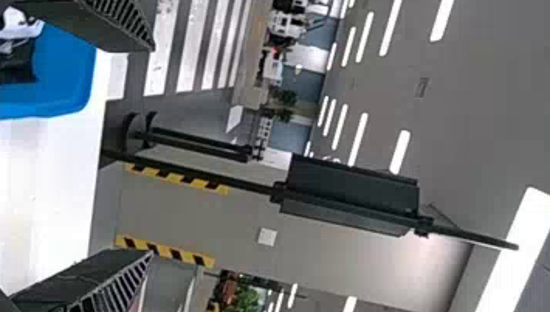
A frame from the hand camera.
I'd like the distance from the camera to point 240,20. (in feet) Number only.
16.7

What distance separates point 248,247 from the camera? (in feet) Number only.
8.2

Say the depth of point 538,219. (in feet) Number only.
6.3

what depth is point 273,258 at
(in feet) Number only.
8.2

